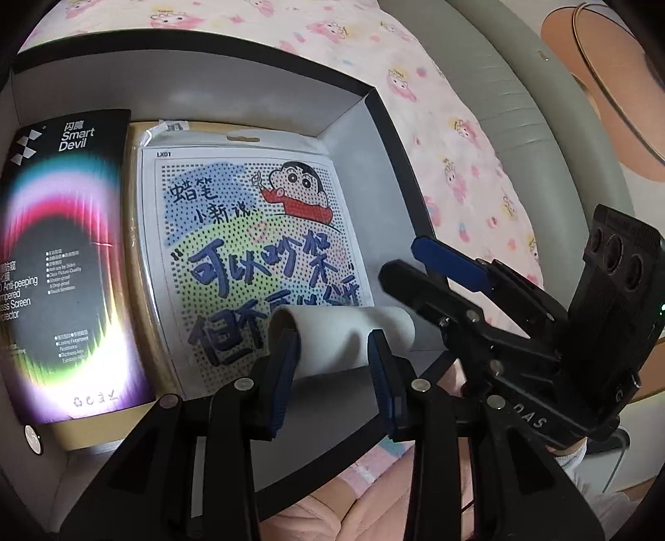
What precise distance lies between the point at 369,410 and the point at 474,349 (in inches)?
2.77

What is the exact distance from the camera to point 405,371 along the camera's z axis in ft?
0.288

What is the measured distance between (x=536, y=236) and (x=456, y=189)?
1.139 feet

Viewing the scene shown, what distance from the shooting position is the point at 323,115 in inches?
8.17

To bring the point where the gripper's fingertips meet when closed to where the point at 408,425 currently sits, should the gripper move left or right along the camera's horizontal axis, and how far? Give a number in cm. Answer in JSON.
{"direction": "right", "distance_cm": 2.4}

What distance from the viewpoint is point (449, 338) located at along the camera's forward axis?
100mm

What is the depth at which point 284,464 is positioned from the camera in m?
0.089

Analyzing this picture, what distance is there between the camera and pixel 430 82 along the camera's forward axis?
416mm

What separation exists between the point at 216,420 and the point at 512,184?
72.9 centimetres

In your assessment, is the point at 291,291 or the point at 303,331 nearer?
the point at 303,331

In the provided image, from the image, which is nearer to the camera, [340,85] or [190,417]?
[190,417]

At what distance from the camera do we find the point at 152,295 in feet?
0.368

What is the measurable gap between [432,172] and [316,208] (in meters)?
0.249

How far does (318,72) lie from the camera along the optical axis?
14.8 centimetres

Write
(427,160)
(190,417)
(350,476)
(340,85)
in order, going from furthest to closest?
1. (427,160)
2. (350,476)
3. (340,85)
4. (190,417)

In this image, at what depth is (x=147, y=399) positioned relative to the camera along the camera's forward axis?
95 mm

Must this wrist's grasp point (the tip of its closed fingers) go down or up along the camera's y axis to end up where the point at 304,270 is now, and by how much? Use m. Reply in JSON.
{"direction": "up", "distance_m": 0.035}

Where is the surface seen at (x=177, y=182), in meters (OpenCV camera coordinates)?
(-0.094, -0.055, 0.130)

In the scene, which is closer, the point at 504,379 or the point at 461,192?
the point at 504,379

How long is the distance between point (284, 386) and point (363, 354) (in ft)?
0.202

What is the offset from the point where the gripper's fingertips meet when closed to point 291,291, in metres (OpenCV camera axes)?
(-0.026, -0.021, 0.040)

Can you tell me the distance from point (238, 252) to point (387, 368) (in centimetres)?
11.1

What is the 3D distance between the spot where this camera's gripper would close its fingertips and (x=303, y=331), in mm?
19

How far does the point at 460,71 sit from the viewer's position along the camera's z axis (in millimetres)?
520

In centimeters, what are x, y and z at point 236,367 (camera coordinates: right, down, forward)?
(-5.5, 5.6, 13.6)

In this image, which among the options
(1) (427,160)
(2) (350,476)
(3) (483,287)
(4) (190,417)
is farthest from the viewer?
(1) (427,160)

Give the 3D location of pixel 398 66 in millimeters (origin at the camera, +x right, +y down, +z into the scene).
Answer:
(135, -408, 376)
